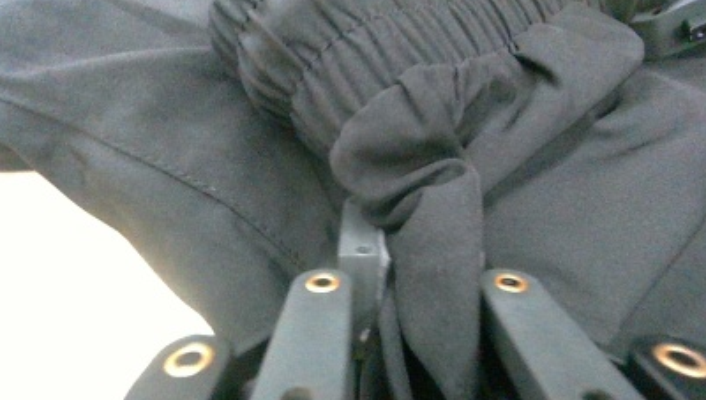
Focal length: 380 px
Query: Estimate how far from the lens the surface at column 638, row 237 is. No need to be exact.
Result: 5 inches.
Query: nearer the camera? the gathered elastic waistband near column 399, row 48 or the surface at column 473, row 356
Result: The surface at column 473, row 356.
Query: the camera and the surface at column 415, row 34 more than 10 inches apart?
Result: No.
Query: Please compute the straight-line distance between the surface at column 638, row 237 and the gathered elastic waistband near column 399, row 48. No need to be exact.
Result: 4 inches.
